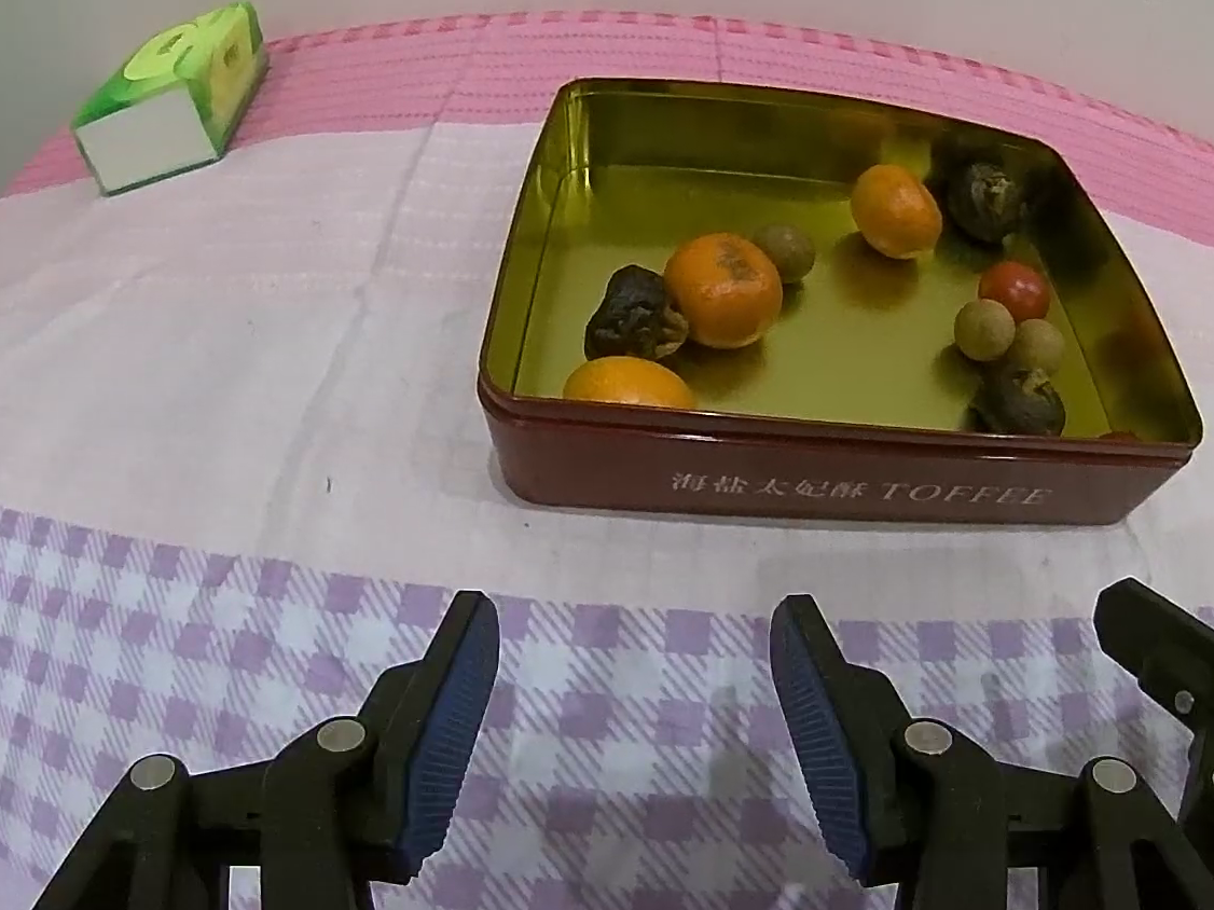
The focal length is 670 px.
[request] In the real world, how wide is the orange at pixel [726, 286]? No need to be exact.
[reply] The span of the orange at pixel [726, 286] from edge to edge is 0.04 m.
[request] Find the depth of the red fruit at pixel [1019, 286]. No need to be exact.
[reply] Seen from the camera, the red fruit at pixel [1019, 286] lies at a depth of 0.23 m.
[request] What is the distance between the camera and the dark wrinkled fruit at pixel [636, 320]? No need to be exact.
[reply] From where the picture was taken, the dark wrinkled fruit at pixel [636, 320] is about 0.20 m away.
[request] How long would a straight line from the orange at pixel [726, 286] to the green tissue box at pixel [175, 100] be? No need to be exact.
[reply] Going straight from the orange at pixel [726, 286] to the green tissue box at pixel [175, 100] covers 0.33 m.
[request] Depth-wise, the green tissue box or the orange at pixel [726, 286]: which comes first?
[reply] Between the orange at pixel [726, 286] and the green tissue box, the nearer to the camera turns out to be the orange.
